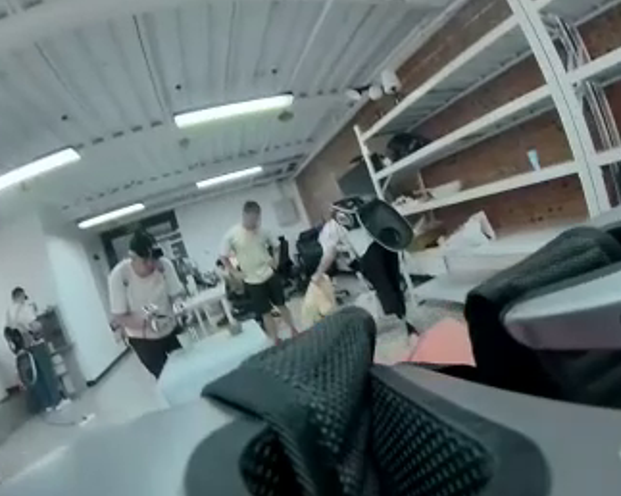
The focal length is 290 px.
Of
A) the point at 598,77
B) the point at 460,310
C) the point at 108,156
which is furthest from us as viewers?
the point at 108,156

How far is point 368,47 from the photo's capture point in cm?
283.7

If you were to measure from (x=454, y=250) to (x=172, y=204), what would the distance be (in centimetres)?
493.6

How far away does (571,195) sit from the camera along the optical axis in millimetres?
1613

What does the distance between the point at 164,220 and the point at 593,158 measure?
19.597ft

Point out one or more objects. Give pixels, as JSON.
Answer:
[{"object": "folded black mesh strap", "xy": [362, 452]}]

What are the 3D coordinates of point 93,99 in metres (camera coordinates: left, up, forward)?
(2.107, 1.343, 2.291)

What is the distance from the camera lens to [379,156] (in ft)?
9.579

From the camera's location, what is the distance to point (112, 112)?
263.7cm

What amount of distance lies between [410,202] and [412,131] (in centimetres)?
94.4

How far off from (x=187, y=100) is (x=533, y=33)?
10.717 feet

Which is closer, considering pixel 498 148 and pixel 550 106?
pixel 550 106

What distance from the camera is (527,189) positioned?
1.952m

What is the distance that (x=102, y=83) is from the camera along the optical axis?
2.144 meters

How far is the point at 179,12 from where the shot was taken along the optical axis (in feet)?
5.585

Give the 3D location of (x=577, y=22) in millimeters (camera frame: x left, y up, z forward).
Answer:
(-1644, 1422, 1051)

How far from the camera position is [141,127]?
319.0 cm
